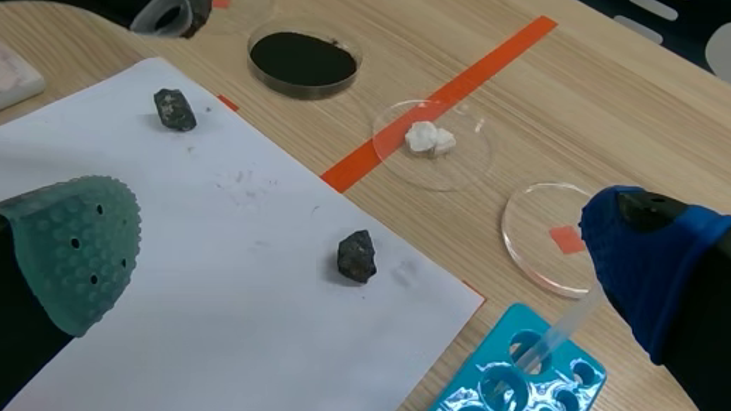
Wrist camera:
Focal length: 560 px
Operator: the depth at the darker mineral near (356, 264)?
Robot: It's about 31.8 centimetres away.
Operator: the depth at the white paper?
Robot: It's about 26.8 centimetres away.
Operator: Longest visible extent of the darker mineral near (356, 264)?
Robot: Probably 2.9 centimetres.
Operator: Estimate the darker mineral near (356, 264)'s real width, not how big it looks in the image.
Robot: Approximately 2.0 centimetres.
